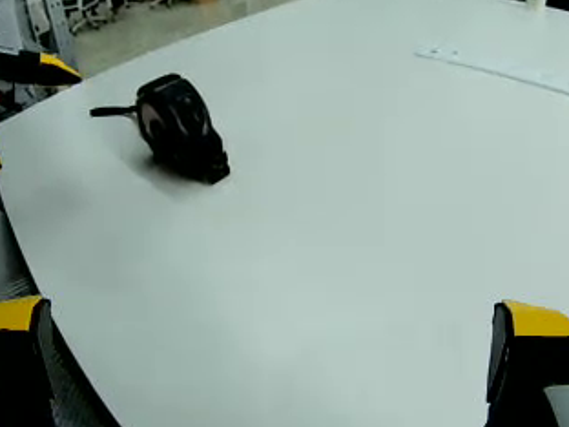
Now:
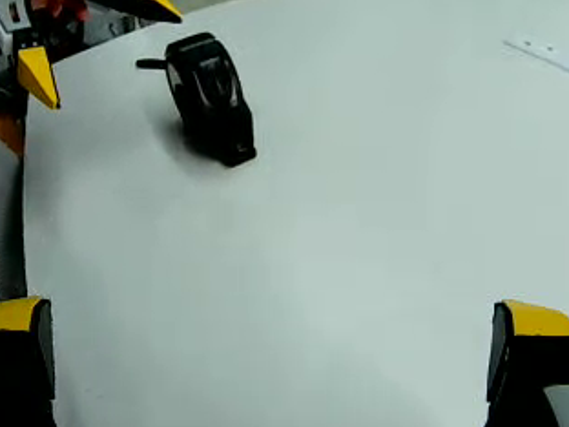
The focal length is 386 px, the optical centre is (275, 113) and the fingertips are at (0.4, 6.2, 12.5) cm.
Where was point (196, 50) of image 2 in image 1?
[168, 89]
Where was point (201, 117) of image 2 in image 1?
[180, 145]
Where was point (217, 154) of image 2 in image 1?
[197, 174]
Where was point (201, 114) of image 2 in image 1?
[180, 142]
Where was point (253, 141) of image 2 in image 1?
[227, 161]
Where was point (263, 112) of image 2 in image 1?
[228, 137]
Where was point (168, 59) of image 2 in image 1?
[142, 99]
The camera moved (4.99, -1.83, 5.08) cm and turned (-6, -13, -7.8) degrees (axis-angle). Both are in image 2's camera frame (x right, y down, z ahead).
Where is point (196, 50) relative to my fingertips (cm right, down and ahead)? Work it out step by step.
In image 1: (168, 89)
Lens distortion: small
Without the rotation = (168, 89) rotated by (6, 13, 7.8) degrees = (264, 41)
Disparity in x = 264 - 196 = 68 px
Pixels from centre = 264 - 275 = -11 px
Depth = (focal length * move right - pixels from centre * move ahead) / disparity = (386 * 4.99 - (-11) * 5.08) / 68 = (1926.14 - (-55.88)) / 68 = 1982.02 / 68 = 29.1 cm
Right of the camera ~ -6.2 cm
Down from the camera ~ -4.9 cm
From the fingertips = (right, down, depth) - fingertips = (-6.2, -4.9, 29.1) - (0.4, 6.2, 12.5) = (-6.6, -11.1, 16.6) cm
If I closed now, would that point be between the fingertips? no
